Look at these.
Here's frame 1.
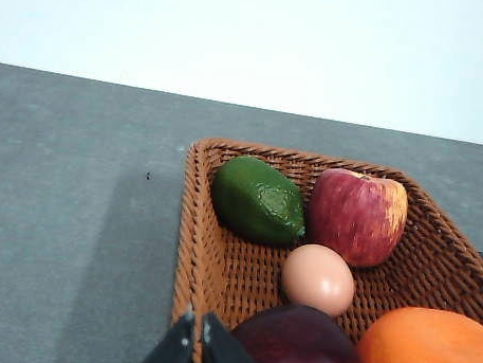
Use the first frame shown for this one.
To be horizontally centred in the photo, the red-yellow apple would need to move left.
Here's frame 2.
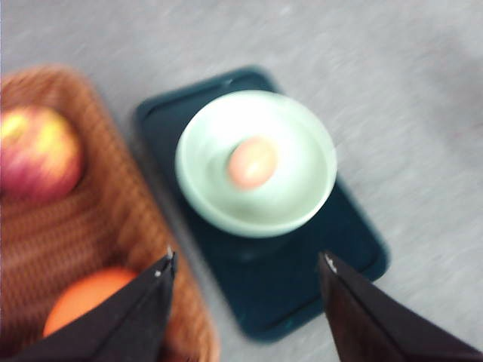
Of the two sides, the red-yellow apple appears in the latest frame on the left.
